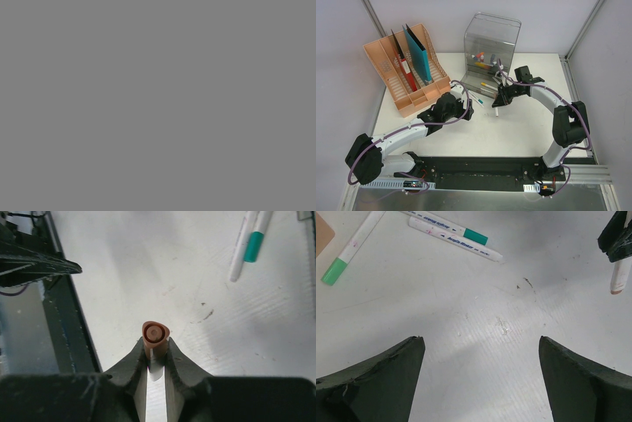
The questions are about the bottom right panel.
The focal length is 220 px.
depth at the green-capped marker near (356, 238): 9.8in
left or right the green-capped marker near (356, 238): left
